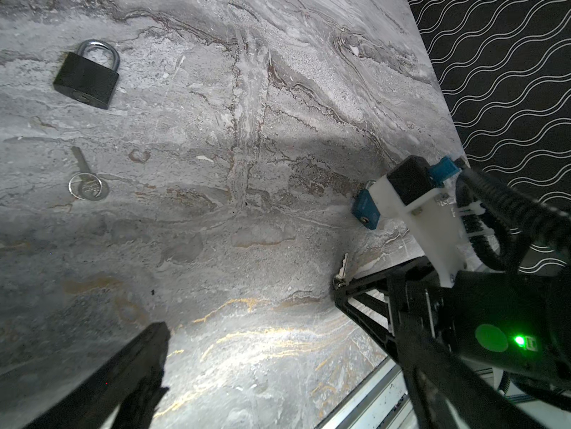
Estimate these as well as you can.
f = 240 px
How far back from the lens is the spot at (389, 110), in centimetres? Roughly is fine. Looks like 40 cm.
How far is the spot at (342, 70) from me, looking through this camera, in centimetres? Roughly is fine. Depth: 36 cm.
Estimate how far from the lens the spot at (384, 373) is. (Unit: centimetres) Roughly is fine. Estimated at 28 cm.
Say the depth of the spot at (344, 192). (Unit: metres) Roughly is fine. The spot at (344, 192) sits about 0.30 m away.
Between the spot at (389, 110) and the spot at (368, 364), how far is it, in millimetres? roughly 357 mm
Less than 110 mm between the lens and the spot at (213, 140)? Nope.
